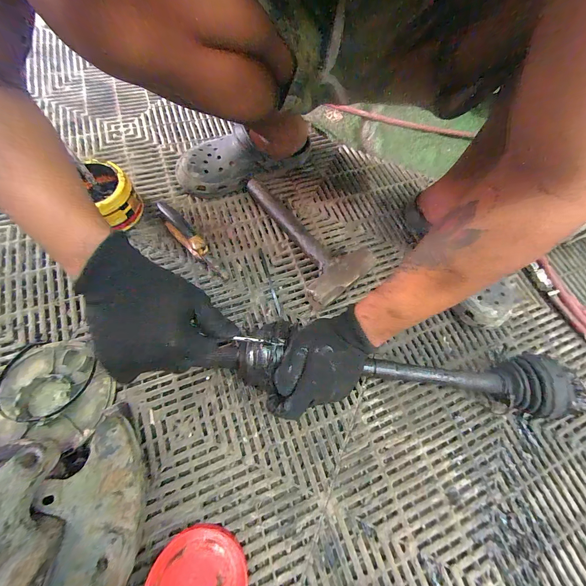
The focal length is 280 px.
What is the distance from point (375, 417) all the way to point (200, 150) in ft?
1.708

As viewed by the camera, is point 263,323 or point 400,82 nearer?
point 400,82

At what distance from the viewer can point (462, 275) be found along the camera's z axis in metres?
0.237

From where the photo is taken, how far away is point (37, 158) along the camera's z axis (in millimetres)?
232

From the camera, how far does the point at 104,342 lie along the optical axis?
261 mm

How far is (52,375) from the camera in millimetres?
348

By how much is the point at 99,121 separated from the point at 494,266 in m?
0.706

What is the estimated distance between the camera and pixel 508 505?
36.2 cm

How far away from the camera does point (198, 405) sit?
0.382 meters

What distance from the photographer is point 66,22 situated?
164 mm

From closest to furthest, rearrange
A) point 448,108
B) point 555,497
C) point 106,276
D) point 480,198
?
point 480,198
point 106,276
point 448,108
point 555,497

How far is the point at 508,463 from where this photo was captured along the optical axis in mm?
381

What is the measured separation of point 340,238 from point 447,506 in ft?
1.330

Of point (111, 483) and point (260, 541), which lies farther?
point (260, 541)

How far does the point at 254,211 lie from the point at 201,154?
131 mm

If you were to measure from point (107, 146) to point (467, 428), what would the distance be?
76.5 cm

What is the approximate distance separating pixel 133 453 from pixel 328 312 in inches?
11.68

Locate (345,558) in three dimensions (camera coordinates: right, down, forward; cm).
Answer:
(6.0, 30.1, 33.3)

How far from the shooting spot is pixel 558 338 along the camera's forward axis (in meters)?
0.458

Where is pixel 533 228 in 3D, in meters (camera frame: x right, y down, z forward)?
(0.172, -0.047, 0.192)

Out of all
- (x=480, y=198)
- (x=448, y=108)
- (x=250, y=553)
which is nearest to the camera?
(x=480, y=198)

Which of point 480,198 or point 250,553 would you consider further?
point 250,553

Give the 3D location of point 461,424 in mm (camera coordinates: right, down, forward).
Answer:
(240, 185, 399)
